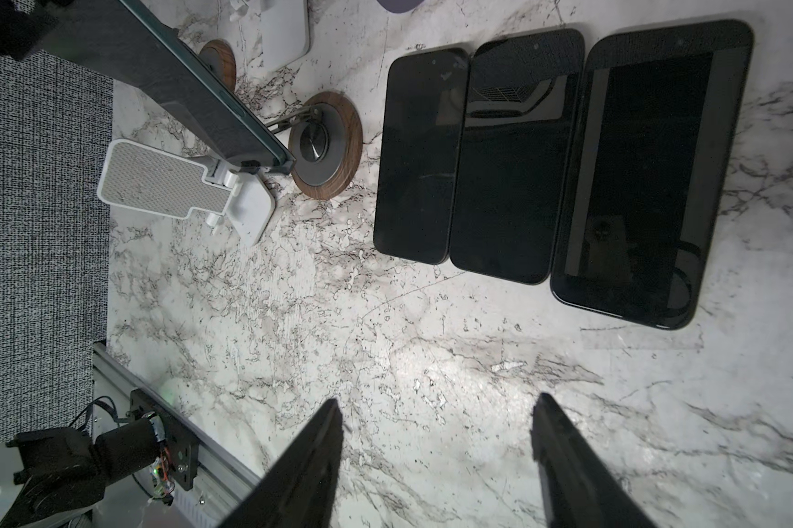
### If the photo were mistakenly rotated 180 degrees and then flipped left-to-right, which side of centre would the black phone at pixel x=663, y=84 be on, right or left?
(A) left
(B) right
B

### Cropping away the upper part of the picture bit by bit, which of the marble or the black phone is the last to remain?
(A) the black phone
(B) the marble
B

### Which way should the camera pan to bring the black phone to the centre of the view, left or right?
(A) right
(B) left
A

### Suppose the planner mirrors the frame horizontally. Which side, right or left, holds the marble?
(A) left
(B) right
A

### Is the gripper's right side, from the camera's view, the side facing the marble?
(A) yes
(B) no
A

